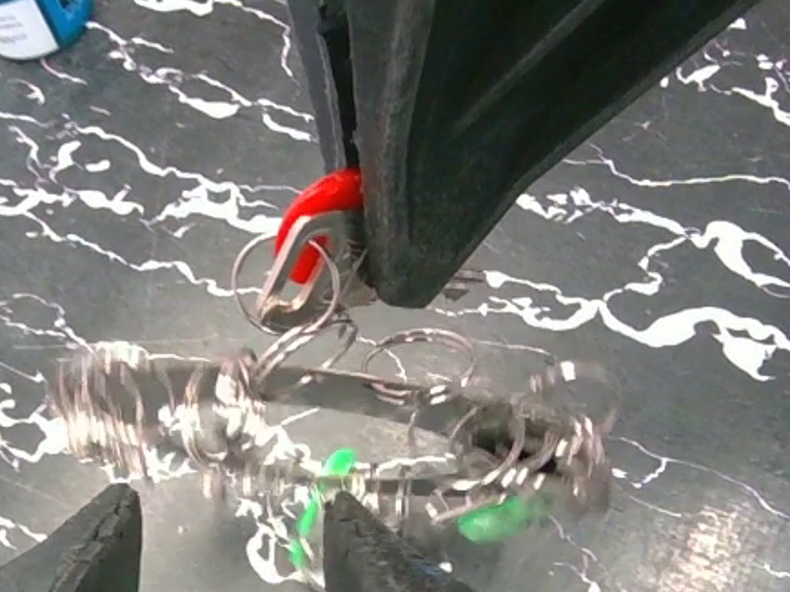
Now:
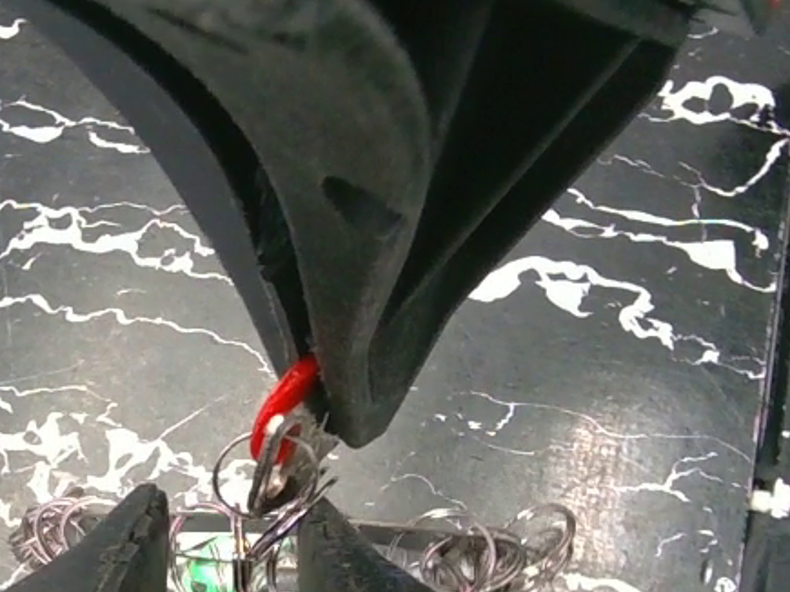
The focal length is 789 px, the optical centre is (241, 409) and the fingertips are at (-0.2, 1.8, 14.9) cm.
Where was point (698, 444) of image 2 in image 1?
out of view
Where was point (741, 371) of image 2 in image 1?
out of view
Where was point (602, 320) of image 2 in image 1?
[783, 388]
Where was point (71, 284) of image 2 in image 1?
[219, 258]
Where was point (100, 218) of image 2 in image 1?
[259, 198]
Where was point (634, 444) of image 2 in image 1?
out of view
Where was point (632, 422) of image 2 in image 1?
out of view
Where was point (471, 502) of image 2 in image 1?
[602, 554]
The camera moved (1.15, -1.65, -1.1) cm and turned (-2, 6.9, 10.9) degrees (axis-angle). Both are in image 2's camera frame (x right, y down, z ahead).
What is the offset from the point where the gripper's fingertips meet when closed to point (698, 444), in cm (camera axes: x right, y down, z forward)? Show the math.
Match in image 1: out of view, so can't triangulate
Depth by eye ≈ 30.1 cm
Right of the camera ≈ 17.6 cm
Down from the camera ≈ 1.4 cm
Offset = (right, down, depth) − fingertips = (17.6, 1.4, 30.1) − (-0.2, 1.8, 14.9) = (17.8, -0.4, 15.2) cm
If I closed now, would that point be between the fingertips? no
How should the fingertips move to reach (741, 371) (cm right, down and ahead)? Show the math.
Match in image 1: out of view, so can't triangulate
Depth by eye ≈ 30.7 cm
Right of the camera ≈ 19.7 cm
Down from the camera ≈ -1.5 cm
Offset = (right, down, depth) − fingertips = (19.7, -1.5, 30.7) − (-0.2, 1.8, 14.9) = (19.9, -3.3, 15.8) cm
If I closed now, would that point be between the fingertips? no
